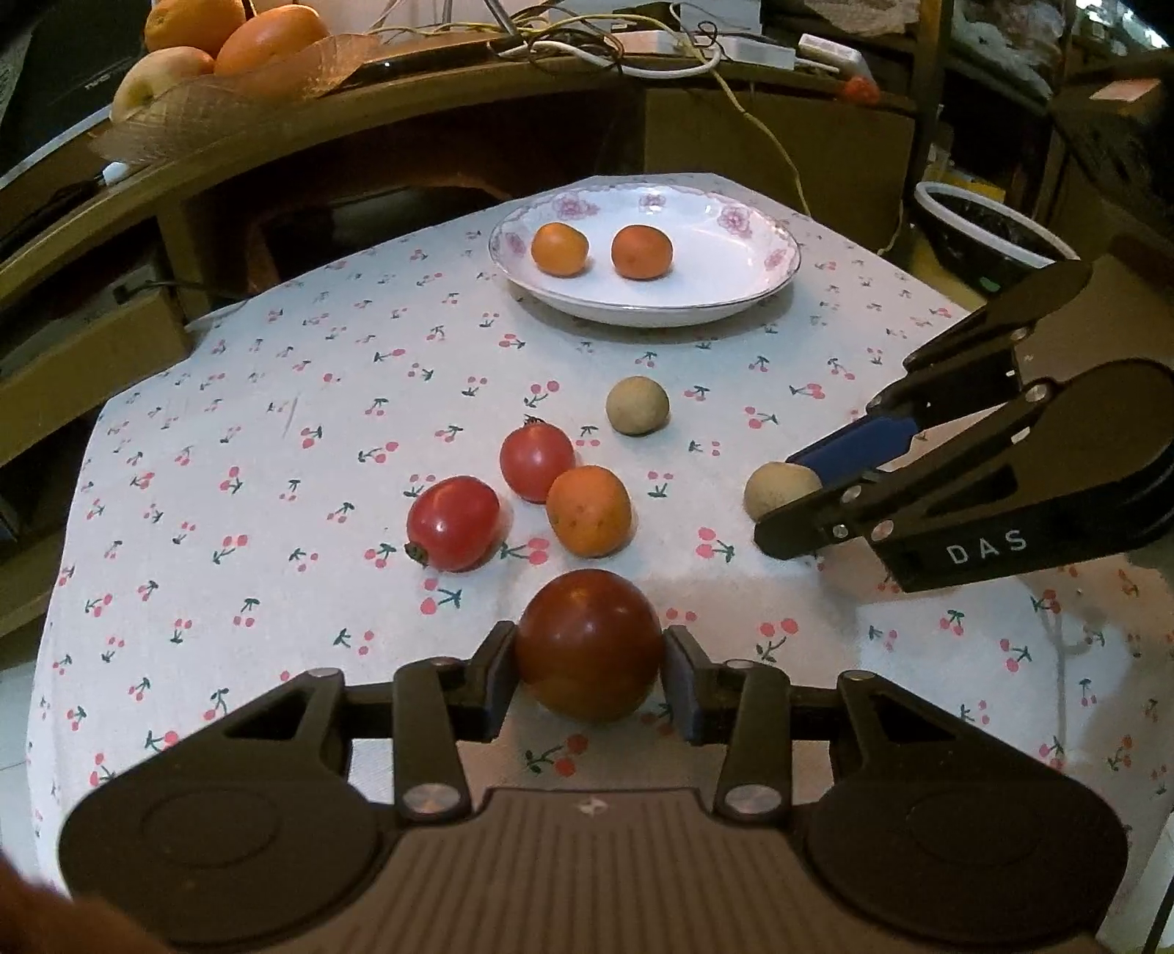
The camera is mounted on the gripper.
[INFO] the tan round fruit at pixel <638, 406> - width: 2.7 centimeters
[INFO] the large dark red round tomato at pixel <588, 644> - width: 3.9 centimeters
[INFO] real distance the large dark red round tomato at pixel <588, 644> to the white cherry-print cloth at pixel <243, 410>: 24.1 centimeters
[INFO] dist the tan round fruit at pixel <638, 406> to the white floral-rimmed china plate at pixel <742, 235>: 18.8 centimeters
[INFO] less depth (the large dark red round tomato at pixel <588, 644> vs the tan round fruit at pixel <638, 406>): the large dark red round tomato
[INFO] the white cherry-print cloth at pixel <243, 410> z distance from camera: 25.1 centimeters
